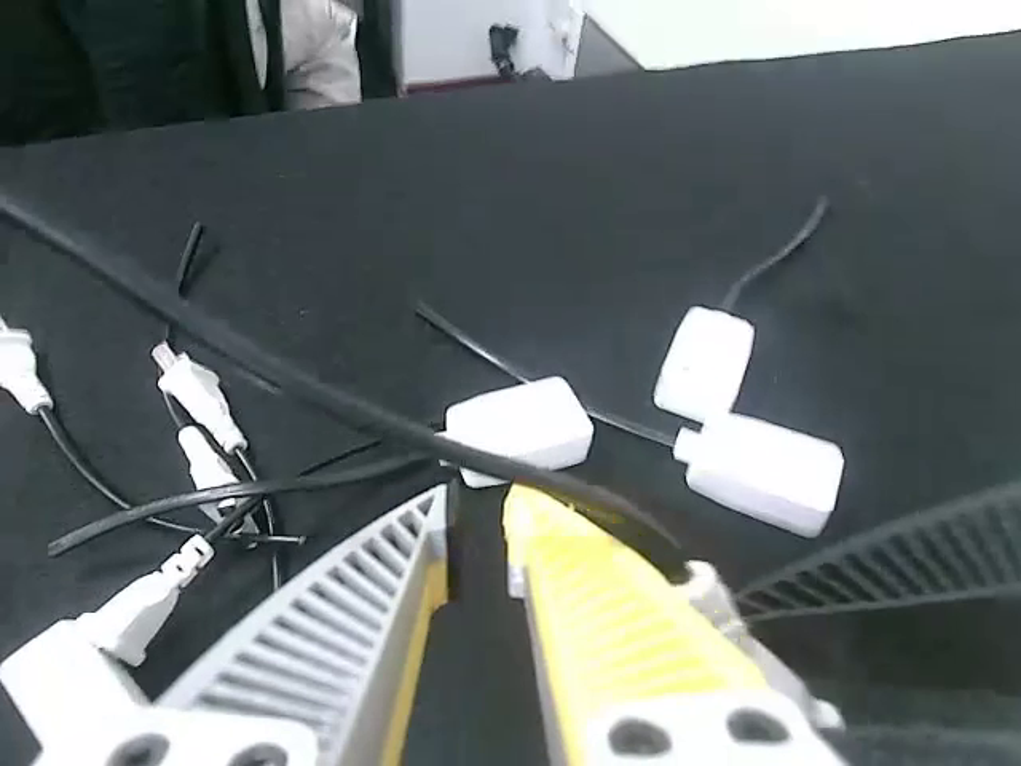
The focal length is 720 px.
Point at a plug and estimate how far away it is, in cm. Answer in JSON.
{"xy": [193, 383], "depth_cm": 27.6}
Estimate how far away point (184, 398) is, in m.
0.273
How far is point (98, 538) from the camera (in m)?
0.248
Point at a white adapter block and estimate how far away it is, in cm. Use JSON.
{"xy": [710, 350], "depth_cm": 29.4}
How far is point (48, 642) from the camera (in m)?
0.197
